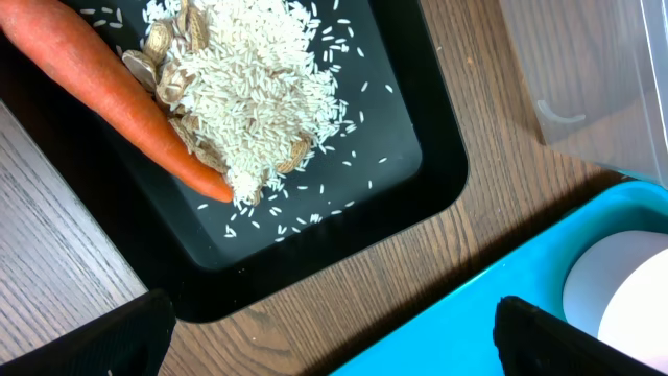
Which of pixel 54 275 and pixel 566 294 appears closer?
pixel 54 275

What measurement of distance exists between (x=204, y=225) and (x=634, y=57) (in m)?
0.232

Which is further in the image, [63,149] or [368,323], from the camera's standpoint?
[368,323]

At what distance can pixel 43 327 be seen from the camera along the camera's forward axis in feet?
0.713

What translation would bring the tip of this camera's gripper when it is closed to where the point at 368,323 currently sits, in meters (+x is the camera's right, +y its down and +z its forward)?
(0.026, 0.069, 0.164)

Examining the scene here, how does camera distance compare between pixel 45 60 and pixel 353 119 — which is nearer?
pixel 45 60

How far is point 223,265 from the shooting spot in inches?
8.72

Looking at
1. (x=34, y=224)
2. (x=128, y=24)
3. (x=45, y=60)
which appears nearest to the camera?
(x=45, y=60)

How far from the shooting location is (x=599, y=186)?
25.8 cm

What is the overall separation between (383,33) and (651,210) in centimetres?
25.4

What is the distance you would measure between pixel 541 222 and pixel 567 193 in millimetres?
29

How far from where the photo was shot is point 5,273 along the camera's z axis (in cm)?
20.4

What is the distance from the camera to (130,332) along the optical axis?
7.6 cm

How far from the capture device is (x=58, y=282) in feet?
0.692

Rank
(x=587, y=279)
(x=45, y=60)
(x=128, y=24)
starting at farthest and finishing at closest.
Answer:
(x=587, y=279) → (x=128, y=24) → (x=45, y=60)

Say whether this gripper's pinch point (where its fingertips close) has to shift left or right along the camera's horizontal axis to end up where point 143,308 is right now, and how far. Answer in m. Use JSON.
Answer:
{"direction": "left", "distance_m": 0.046}

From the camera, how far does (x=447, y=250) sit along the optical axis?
0.251 metres

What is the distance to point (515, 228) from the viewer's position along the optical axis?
0.256 metres

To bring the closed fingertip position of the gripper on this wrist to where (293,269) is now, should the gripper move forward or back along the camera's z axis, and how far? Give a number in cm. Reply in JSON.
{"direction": "forward", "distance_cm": 10.6}

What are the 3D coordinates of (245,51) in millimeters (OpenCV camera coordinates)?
(-47, -71, 176)

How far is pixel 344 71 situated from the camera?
19.9 centimetres

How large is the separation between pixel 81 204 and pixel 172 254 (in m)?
0.061

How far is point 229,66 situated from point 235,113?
2.4cm

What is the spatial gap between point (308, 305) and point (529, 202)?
7.12 inches

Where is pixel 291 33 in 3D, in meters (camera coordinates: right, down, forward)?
(-0.024, -0.085, 0.186)

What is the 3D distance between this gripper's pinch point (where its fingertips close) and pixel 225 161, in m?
0.124

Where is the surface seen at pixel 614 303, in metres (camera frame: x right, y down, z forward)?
(0.186, 0.077, 0.224)
